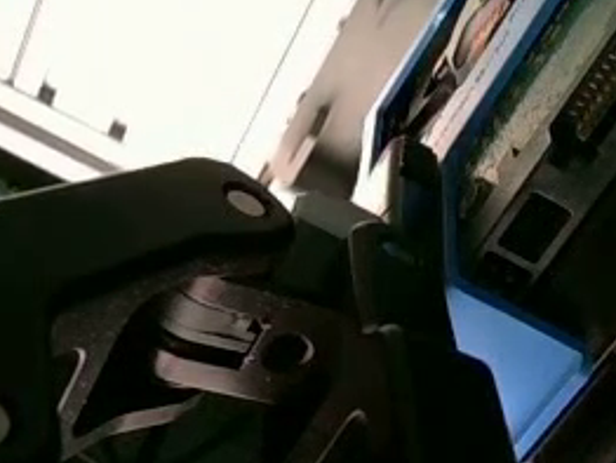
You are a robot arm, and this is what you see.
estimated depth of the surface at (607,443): 12.3 centimeters
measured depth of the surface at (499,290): 13.3 centimeters
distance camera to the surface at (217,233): 10.4 centimeters
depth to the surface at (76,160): 51.7 centimeters
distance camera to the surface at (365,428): 9.2 centimeters
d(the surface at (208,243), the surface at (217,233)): 0.2 centimeters
